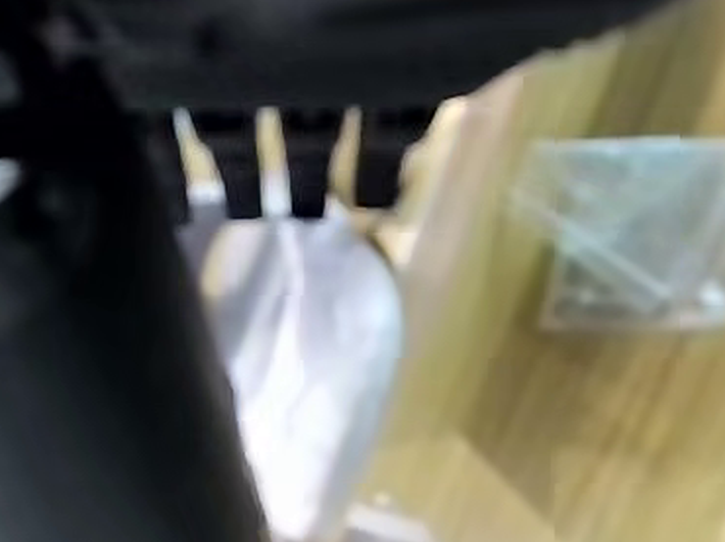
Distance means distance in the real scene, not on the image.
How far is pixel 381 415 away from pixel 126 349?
0.103 metres

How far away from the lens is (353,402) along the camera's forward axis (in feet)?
0.508

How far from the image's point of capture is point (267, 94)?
65mm

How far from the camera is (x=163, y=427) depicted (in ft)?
0.238

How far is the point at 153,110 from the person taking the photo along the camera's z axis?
0.065m

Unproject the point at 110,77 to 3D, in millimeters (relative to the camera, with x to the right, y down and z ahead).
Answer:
(-27, -21, 58)

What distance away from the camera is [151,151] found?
76 mm

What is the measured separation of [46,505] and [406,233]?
0.110 metres

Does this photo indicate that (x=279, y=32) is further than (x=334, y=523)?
No

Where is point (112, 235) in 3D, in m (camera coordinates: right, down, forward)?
(-0.027, -0.004, 0.061)

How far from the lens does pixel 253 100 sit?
0.066 m

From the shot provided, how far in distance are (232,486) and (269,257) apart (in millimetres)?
80

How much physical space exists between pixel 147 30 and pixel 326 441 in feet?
0.401

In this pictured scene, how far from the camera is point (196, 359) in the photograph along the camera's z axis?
0.076 m

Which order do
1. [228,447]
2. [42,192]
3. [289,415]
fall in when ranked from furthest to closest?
[289,415], [228,447], [42,192]

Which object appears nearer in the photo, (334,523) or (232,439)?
(232,439)

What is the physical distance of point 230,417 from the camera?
8.6 centimetres
